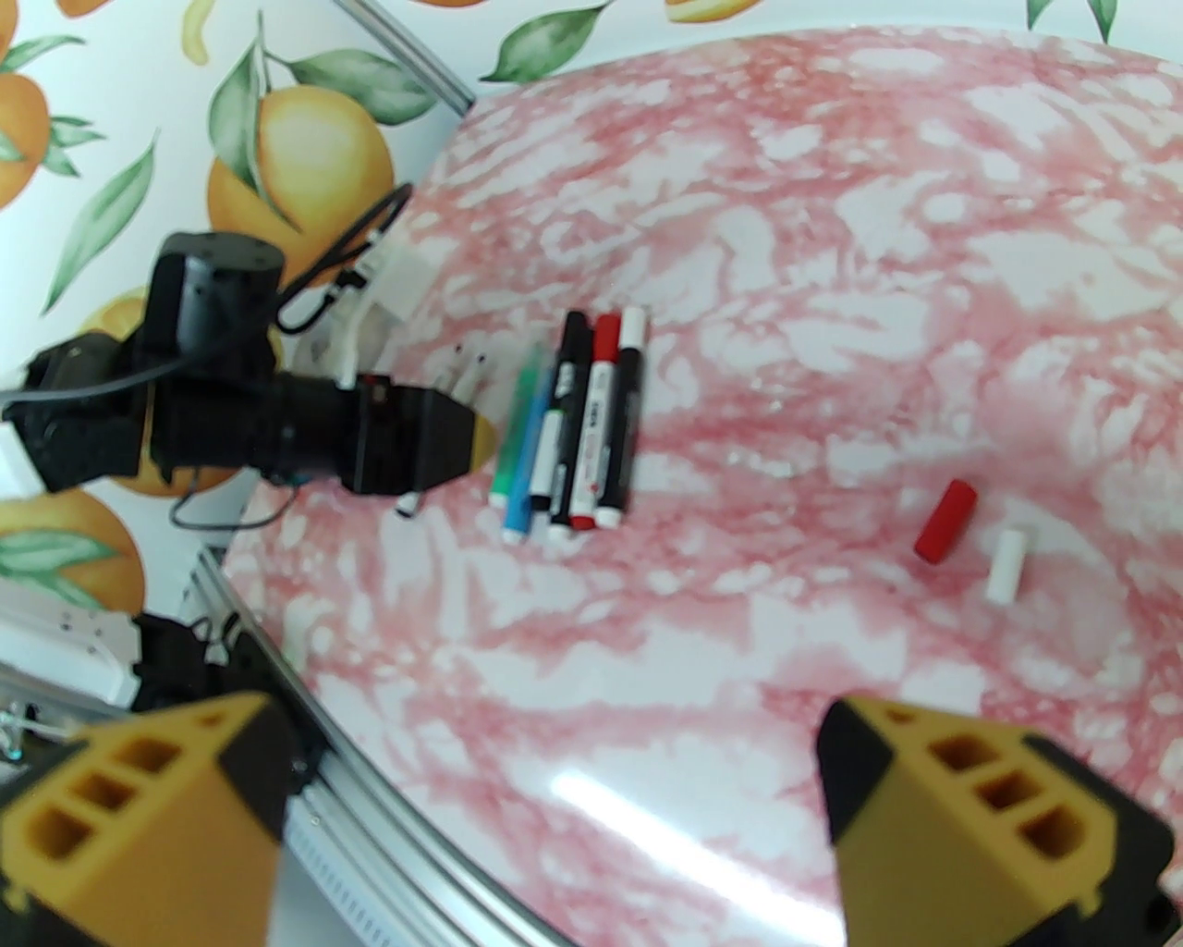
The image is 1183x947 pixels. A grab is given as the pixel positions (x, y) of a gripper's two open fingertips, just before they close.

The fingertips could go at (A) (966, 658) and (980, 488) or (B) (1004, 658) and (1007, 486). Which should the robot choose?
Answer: B

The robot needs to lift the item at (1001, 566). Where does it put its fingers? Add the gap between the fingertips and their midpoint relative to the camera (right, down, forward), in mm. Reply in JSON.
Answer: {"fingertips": [[971, 562], [1040, 579]], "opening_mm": 36, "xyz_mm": [198, 54, 209]}

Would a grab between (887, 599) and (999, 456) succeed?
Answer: Yes

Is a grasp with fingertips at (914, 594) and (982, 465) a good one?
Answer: Yes

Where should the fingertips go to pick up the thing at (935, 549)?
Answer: [[914, 506], [979, 547]]

